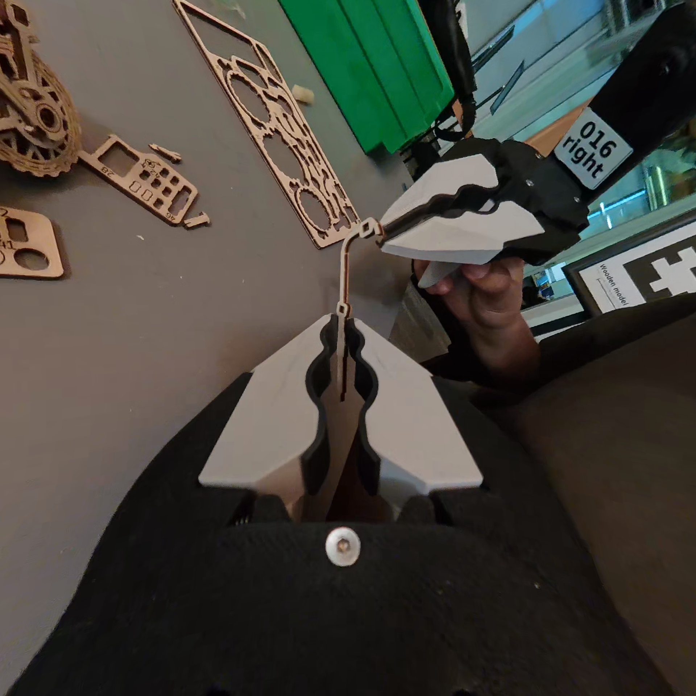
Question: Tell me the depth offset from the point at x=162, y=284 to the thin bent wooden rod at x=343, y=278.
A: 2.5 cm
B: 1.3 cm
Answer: A

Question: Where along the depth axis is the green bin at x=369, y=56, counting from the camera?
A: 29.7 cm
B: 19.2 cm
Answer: A

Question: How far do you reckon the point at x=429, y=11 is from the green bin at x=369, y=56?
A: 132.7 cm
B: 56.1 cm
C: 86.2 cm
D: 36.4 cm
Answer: A

